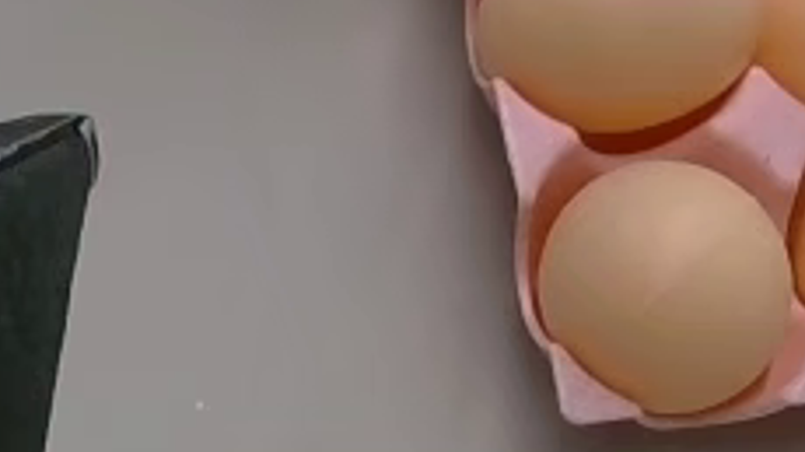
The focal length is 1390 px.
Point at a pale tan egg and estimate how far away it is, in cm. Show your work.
Position in the image: (663, 285)
Opposite edges: (579, 194), (757, 372)
Size in pixels = √((757 - 579)² + (372 - 194)²) = 252 px
Physical size ≈ 3.8 cm
Distance from the camera = focal length · physical size / size in pixels = 1390 · 3.8 / 252 = 21.0 cm
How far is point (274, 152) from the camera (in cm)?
24.8
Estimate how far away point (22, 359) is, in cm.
8.5
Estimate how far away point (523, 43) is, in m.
0.229
